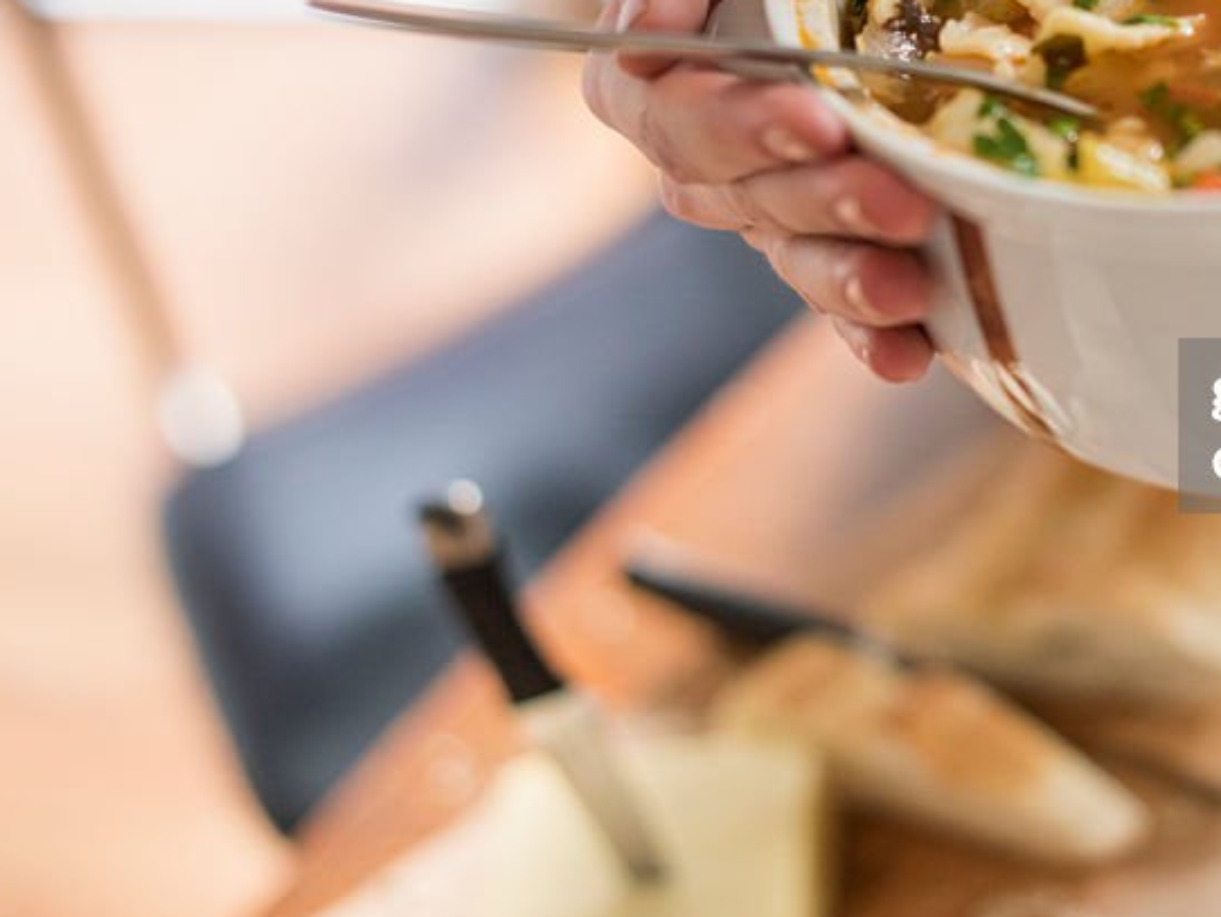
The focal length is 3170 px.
farther of the metal spoon located at column 679, row 50 and the knife located at column 796, row 620: knife
distance between the pasta piece located at column 1116, row 32 and the knife located at column 796, row 620 (mm): 293
depth reading for the pasta piece located at column 1116, row 32 (mm): 692
